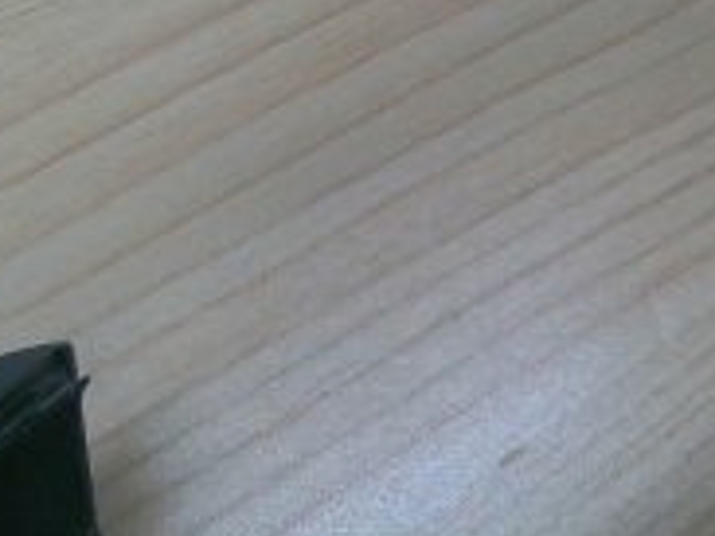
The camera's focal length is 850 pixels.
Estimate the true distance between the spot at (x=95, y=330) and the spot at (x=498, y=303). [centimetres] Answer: 5.3
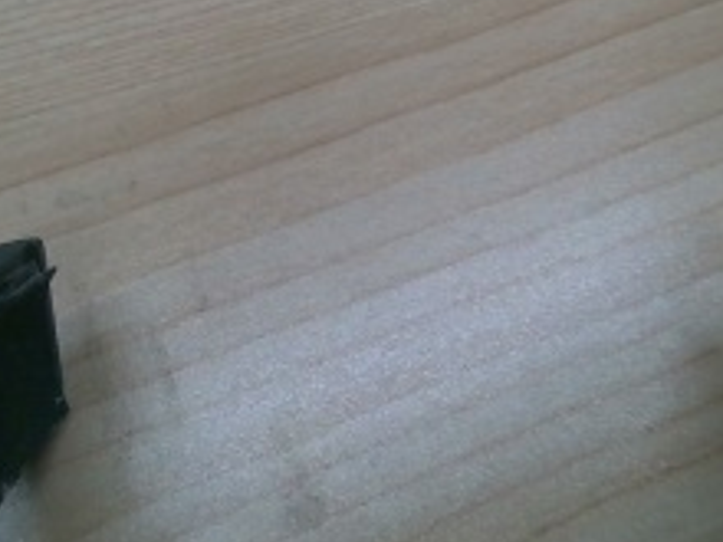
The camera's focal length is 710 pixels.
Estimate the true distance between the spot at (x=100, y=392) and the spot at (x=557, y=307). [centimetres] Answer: 6.6
